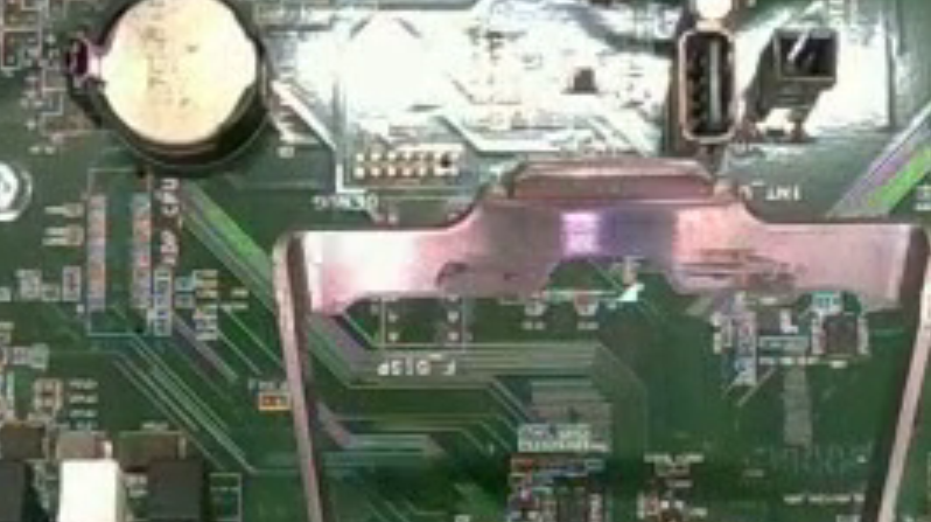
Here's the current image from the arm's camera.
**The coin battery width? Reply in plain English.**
Approximately 0.022 m.

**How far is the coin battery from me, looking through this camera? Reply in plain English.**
About 0.172 m.

